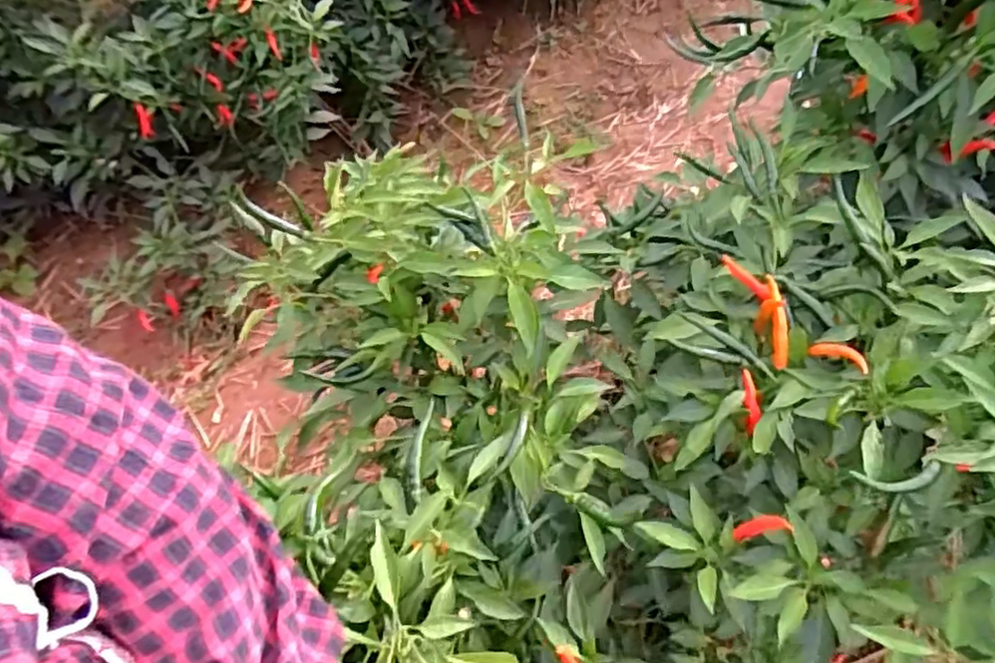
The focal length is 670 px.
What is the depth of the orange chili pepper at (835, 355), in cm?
47.8
